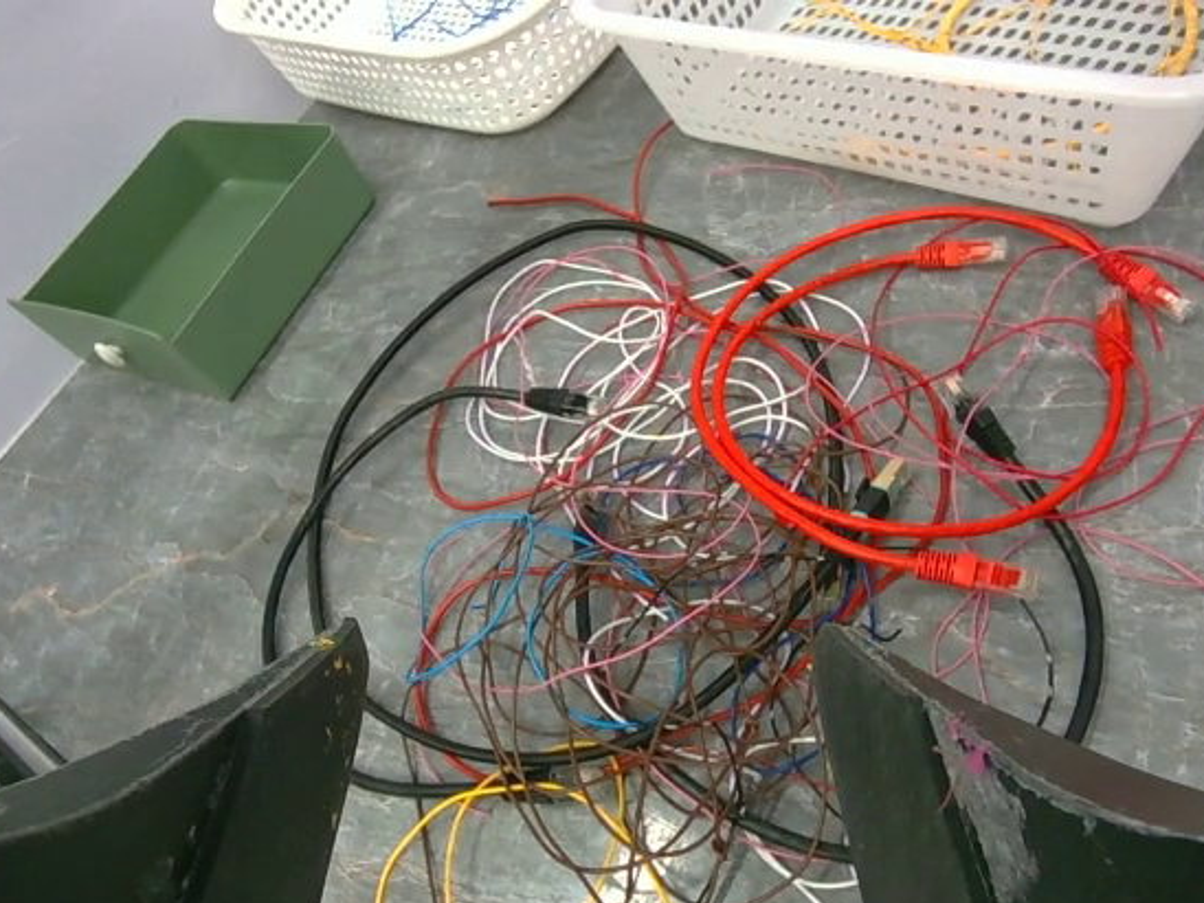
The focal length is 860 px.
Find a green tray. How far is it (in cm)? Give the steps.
Position in the image: (192, 269)
Edges: (108, 364), (326, 126)
Span in pixels = √((326 - 108)² + (364 - 126)²) = 323 px
True span ≈ 22.3 cm
Depth = focal length × true span / span in pixels = 860 × 22.3 / 323 = 59.4 cm
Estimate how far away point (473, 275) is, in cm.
53.1
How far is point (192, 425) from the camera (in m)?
0.569
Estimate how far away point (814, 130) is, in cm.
46.1
